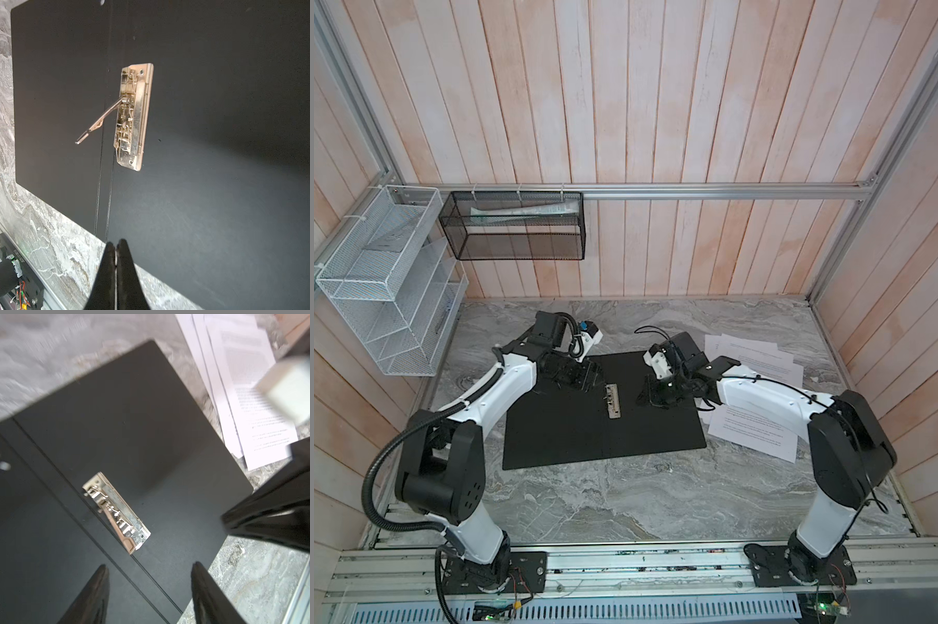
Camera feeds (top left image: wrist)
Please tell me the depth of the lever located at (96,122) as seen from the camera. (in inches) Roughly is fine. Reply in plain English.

From the viewpoint of this photo, the lever located at (96,122) is 8 inches away.

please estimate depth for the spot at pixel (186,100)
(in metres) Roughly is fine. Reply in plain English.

From where the picture was taken, the spot at pixel (186,100) is about 0.16 metres away.

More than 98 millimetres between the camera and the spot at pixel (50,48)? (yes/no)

Yes.

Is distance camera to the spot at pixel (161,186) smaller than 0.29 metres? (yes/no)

Yes.

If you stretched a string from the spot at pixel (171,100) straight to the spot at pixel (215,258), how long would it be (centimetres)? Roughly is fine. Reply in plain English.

As the crow flies, the spot at pixel (171,100) to the spot at pixel (215,258) is 13 centimetres.

